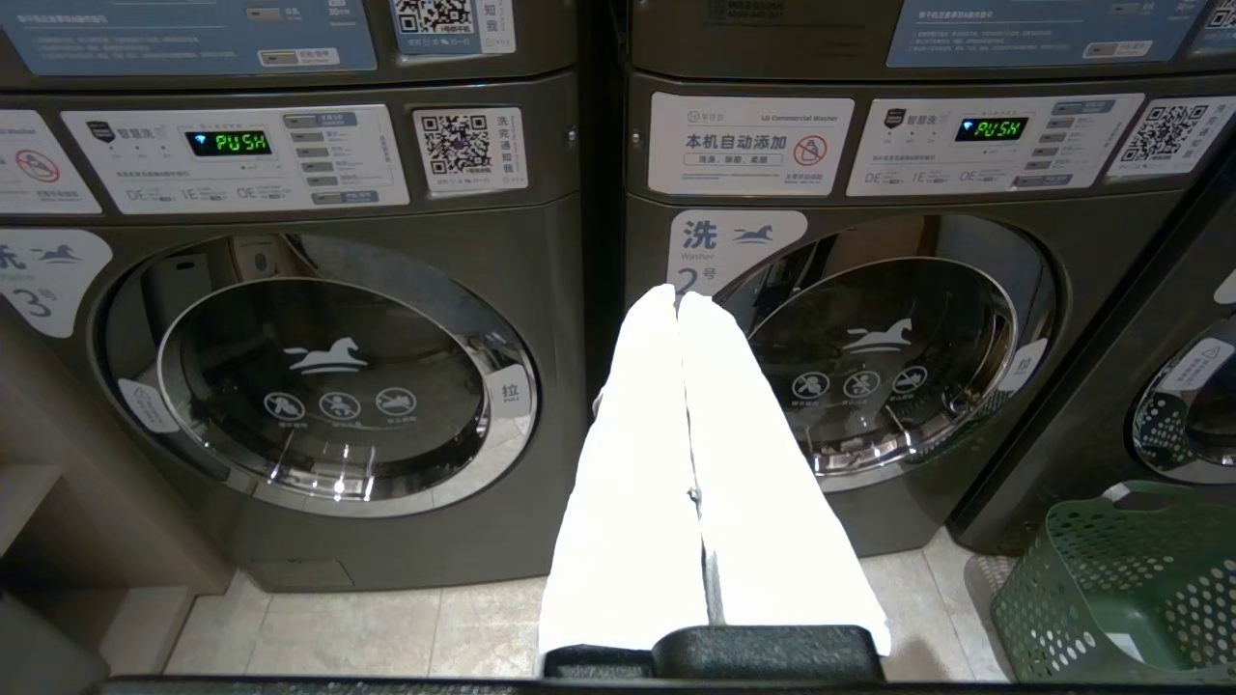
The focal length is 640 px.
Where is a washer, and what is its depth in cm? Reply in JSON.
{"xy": [306, 302], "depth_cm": 74.0}
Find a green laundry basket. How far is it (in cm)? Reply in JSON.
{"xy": [1117, 590], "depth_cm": 124.8}
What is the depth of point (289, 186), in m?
0.609
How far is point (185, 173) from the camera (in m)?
0.591
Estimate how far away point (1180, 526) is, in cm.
111.3
